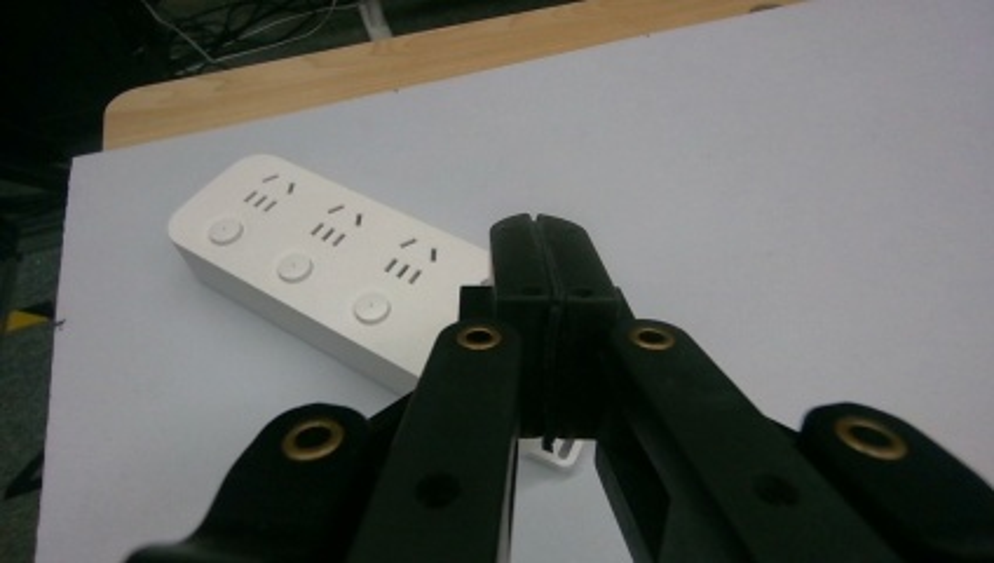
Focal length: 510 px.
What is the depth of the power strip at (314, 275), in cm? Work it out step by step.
Physical span ≈ 7.2 cm
Endpoints: (286, 327), (359, 196)
Apparent span = √((359 − 286)² + (327 − 196)²) = 150 px
Distance = focal length × physical span / apparent span = 510 × 7.2 / 150 = 24.5 cm
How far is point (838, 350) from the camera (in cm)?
24.1
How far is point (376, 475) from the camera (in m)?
0.064
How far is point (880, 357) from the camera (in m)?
0.239
